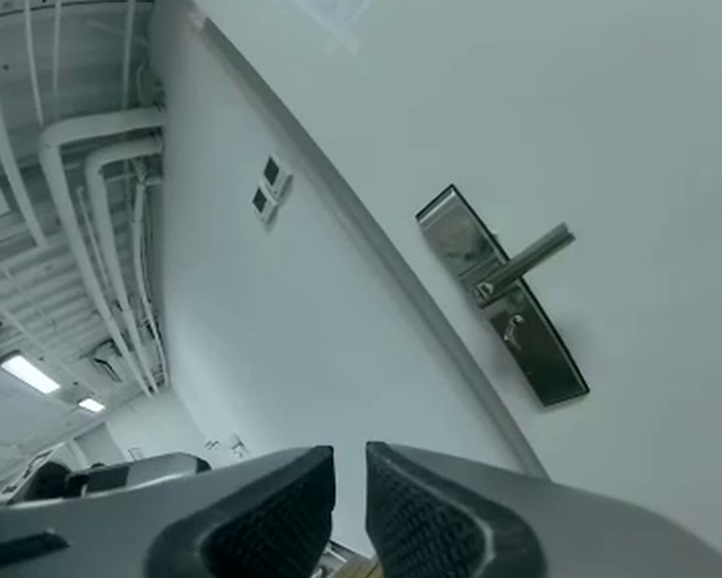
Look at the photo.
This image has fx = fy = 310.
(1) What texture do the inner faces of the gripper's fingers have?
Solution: They have a dark, bumpy, grid-like texture.
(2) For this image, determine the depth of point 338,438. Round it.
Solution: ~134 cm.
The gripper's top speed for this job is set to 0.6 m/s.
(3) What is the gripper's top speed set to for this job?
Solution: The top speed is set to 0.6 m/s.
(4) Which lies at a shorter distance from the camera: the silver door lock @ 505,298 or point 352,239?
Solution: The silver door lock @ 505,298.
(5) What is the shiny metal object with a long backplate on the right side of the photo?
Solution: A door handle
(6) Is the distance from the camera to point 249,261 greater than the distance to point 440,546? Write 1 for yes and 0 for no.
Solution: 1
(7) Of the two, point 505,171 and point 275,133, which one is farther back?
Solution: Point 275,133.
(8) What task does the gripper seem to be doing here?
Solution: It seems to be approaching a door, probably to open it by its handle.
